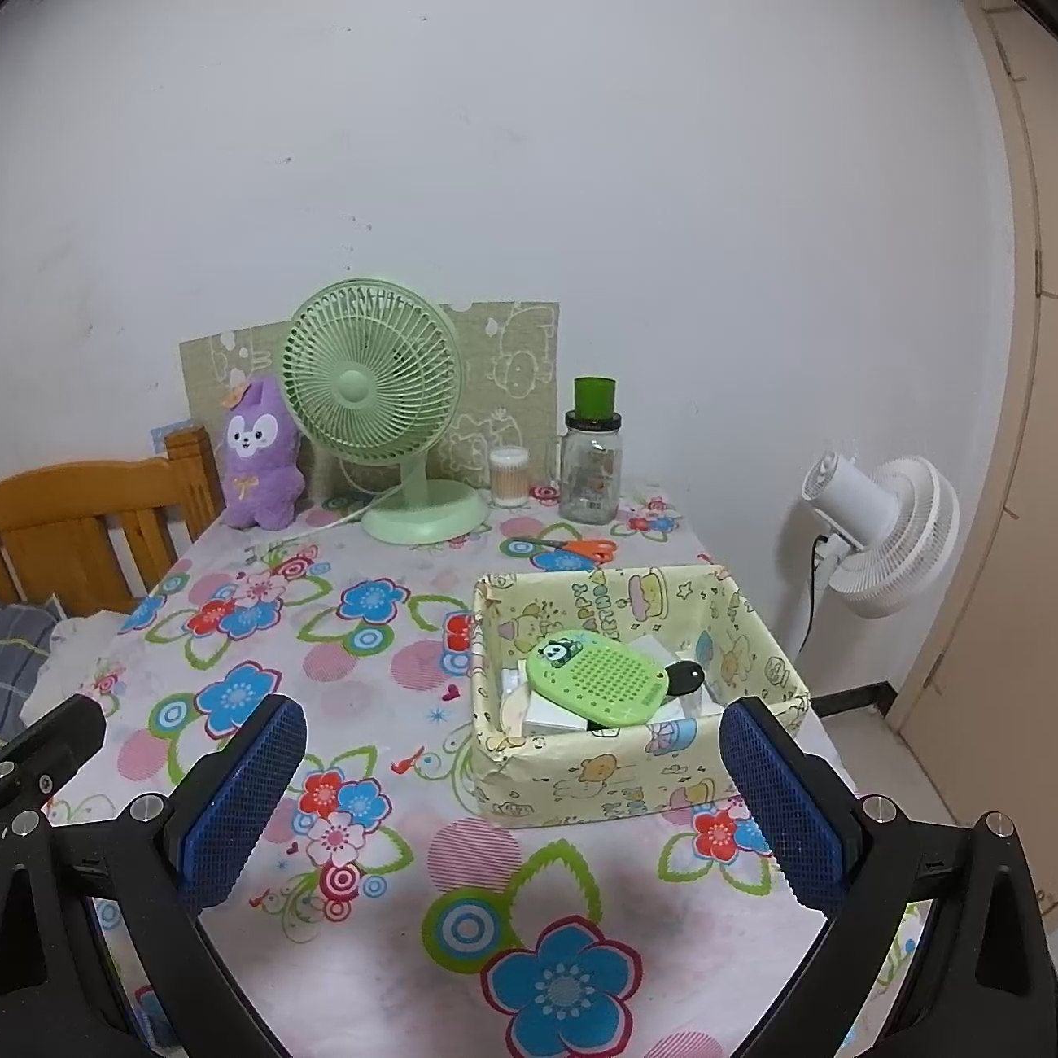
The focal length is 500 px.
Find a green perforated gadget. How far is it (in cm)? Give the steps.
Pixel: (589, 674)
Endpoints: (528, 659), (663, 699)
Size in pixels = √((663 − 528)² + (699 − 659)²) = 141 px
Actual size ≈ 9.0 cm
Depth = focal length × actual size ÷ size in pixels = 500 × 9.0 ÷ 141 = 31.9 cm
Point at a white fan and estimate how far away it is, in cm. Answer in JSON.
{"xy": [892, 519], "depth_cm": 62.1}
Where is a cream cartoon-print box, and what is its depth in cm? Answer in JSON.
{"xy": [539, 780], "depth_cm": 24.2}
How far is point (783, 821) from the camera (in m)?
0.073
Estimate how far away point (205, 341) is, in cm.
62.0
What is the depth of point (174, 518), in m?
0.749
